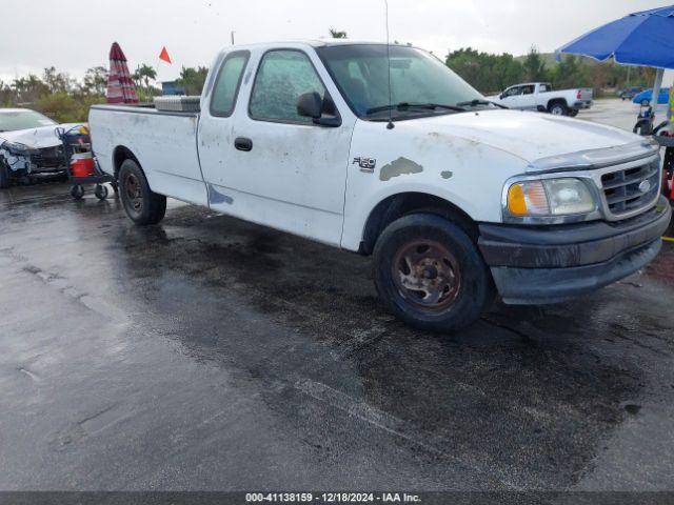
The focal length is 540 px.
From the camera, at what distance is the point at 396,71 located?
4.45 metres

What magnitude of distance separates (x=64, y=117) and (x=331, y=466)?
25.1 metres

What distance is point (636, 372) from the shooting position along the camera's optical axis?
3.16 metres

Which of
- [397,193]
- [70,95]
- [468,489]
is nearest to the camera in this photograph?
[468,489]

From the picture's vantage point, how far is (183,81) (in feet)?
110

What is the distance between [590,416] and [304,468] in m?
1.48

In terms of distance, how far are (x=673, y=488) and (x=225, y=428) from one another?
2037mm

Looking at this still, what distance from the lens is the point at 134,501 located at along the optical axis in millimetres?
2281

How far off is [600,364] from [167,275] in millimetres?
3730

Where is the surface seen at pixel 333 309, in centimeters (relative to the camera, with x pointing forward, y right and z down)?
(422, -3, 45)

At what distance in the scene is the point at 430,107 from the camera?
13.6 ft

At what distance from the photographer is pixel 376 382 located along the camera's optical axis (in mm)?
3143

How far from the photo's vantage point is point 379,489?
7.57 feet

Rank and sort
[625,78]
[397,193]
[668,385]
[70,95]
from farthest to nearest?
[625,78], [70,95], [397,193], [668,385]

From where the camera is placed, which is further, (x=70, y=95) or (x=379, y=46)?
(x=70, y=95)

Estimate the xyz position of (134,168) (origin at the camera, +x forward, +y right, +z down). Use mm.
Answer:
(6449, -2419, -999)

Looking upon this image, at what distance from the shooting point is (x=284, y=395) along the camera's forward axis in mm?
3033

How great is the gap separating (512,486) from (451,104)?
296 cm

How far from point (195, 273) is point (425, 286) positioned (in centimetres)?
245

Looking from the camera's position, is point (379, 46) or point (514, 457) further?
point (379, 46)

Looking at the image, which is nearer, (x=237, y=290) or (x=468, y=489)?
(x=468, y=489)

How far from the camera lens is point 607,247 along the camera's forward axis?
123 inches

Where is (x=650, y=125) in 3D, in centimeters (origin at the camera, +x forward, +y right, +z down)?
(866, 502, -203)
